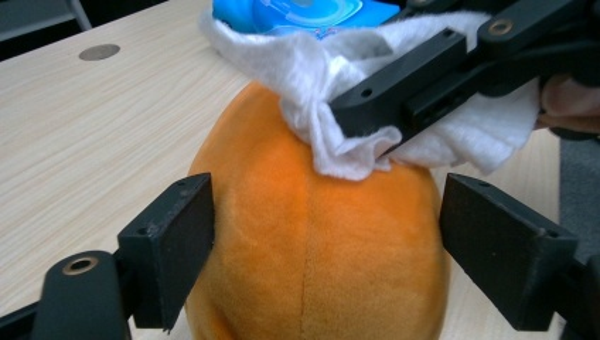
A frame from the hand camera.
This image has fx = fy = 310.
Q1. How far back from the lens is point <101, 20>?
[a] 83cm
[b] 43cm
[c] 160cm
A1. [c]

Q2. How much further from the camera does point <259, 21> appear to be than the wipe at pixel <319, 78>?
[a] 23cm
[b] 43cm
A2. [a]

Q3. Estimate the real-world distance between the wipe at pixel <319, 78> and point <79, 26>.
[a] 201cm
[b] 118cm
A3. [a]

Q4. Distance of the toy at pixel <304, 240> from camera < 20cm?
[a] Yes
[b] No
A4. [a]

